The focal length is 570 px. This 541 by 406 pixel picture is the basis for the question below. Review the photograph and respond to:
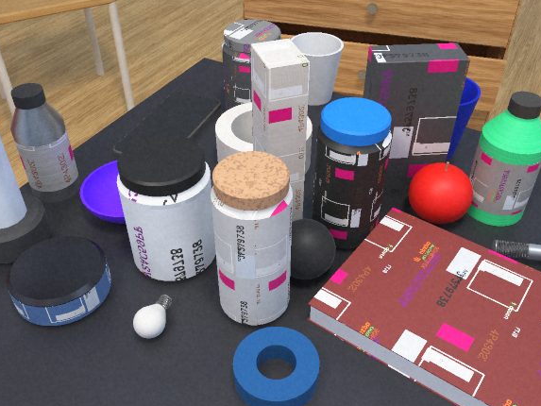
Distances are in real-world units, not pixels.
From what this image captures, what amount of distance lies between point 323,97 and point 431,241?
30.5 centimetres

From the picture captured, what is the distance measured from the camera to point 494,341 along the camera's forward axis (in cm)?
46.0

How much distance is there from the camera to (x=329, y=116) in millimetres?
500

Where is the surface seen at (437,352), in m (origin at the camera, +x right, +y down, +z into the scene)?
(0.134, 0.120, 0.452)

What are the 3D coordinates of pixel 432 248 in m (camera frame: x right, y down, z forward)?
(0.155, 0.044, 0.541)

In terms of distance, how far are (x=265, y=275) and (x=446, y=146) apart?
10.53 inches

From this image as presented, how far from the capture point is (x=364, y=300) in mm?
493

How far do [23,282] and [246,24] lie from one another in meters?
0.412

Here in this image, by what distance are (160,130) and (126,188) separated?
25.3 centimetres

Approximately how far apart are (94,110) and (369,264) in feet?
6.020

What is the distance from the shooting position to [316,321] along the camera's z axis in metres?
0.500

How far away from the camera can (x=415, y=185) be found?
58.0 centimetres

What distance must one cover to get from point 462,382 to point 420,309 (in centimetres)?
7.3

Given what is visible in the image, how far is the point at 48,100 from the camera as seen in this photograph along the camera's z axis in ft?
7.241

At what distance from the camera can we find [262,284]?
0.461m

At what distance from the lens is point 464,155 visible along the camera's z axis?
696mm

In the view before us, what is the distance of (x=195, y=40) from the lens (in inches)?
103.20

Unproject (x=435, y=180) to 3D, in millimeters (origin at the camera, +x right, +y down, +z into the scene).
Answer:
(166, -22, 567)
